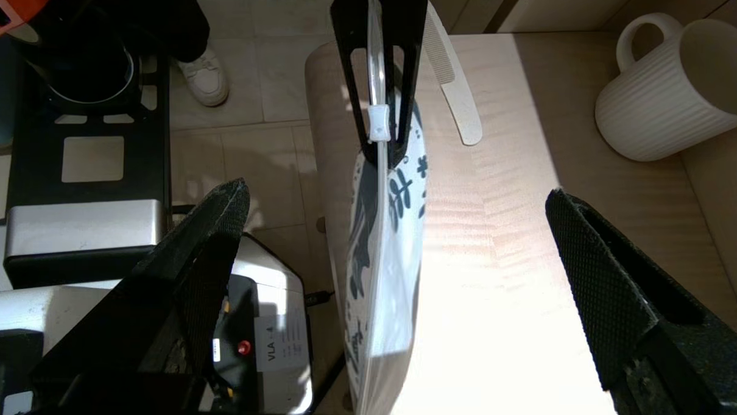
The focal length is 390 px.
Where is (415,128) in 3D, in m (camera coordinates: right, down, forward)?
(0.026, -0.043, 0.211)

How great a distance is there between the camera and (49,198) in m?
0.410

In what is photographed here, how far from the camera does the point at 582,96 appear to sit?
403 mm

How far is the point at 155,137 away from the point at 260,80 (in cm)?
81.7

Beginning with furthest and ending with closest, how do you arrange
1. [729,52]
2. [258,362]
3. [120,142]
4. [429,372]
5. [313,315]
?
[313,315], [258,362], [120,142], [729,52], [429,372]

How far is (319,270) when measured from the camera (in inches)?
41.90

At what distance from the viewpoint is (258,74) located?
121.5 cm

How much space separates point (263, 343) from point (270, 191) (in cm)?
47.3

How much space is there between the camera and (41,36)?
0.335 metres

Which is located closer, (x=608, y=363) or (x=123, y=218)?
(x=608, y=363)

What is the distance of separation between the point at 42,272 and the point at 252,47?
102.4 centimetres

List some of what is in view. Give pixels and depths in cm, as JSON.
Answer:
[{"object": "white slider", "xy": [378, 122], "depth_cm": 13.5}]

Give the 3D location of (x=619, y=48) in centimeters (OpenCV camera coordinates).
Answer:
(25.1, -15.9, 38.7)

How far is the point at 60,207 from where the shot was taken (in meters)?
0.406

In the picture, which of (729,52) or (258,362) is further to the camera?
(258,362)

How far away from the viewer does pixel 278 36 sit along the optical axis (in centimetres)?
126.3

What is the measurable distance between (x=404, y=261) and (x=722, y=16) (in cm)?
39.9

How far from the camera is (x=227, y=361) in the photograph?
2.453 ft
